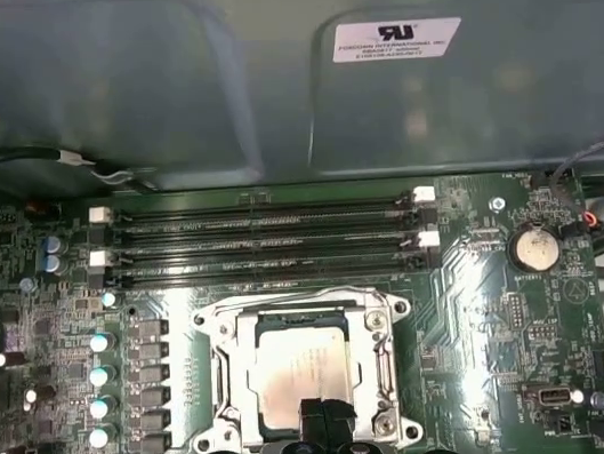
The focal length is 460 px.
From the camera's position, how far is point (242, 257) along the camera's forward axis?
0.705 feet

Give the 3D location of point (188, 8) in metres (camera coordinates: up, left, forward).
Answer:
(0.049, 0.025, 0.102)

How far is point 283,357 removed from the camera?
0.200 metres

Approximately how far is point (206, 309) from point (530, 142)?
162 mm

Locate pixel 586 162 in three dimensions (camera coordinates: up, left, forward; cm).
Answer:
(3.1, -13.9, 22.4)

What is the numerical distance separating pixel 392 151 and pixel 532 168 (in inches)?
3.18

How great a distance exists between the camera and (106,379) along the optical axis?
7.78 inches

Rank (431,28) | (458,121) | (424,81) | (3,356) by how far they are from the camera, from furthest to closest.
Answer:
(3,356)
(458,121)
(424,81)
(431,28)

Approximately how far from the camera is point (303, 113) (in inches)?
6.14

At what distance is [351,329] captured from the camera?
204mm

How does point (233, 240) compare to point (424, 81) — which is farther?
point (233, 240)

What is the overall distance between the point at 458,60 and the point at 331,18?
0.042 m

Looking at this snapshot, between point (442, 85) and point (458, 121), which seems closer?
point (442, 85)

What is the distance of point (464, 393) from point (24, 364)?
20.5 centimetres

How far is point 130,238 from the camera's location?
0.214m

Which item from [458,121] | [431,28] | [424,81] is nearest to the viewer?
[431,28]

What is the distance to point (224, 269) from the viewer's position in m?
0.214

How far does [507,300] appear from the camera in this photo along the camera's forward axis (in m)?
0.214

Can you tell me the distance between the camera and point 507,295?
21.4 cm

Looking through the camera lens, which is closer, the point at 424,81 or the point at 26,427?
the point at 424,81

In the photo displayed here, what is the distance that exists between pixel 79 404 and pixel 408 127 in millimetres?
188

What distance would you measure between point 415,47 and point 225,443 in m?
0.174

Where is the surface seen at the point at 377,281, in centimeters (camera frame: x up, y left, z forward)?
(-2.6, -3.6, 21.4)
